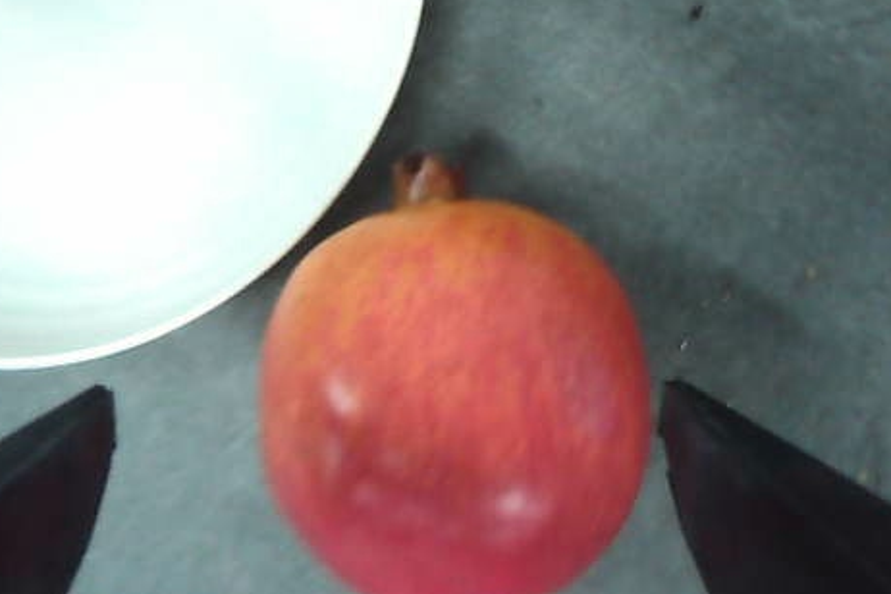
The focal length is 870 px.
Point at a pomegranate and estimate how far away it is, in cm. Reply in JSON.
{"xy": [456, 388], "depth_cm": 14.1}
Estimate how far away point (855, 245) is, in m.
0.198
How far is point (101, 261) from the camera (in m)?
0.224
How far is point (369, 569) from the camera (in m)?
0.151
